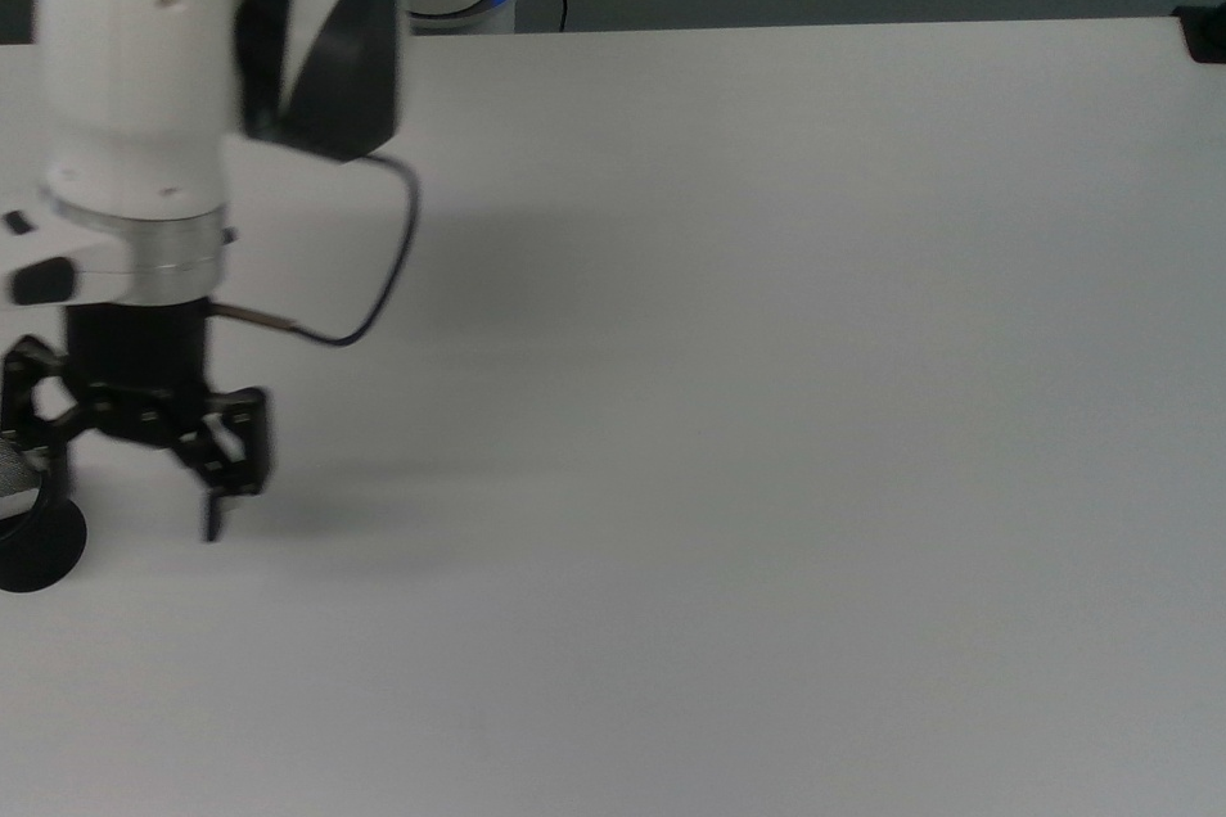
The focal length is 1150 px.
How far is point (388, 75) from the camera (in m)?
0.59
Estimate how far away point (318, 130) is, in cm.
60.8
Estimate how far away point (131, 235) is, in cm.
54.0
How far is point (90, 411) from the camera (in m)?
0.63
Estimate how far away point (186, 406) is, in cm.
62.7
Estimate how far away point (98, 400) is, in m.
0.62
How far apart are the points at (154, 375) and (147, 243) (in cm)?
7.9
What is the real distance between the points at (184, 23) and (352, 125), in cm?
12.2
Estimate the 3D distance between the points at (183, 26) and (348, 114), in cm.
11.6
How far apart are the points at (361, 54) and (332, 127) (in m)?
0.04
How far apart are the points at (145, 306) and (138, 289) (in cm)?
3.3
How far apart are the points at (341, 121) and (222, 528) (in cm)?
24.6
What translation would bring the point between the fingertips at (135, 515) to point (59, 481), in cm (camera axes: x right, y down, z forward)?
-3.9, -2.1, -1.5
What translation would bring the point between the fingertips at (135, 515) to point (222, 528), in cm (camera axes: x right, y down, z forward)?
5.5, 0.7, -1.1
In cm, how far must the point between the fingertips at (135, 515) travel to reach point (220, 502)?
6.2
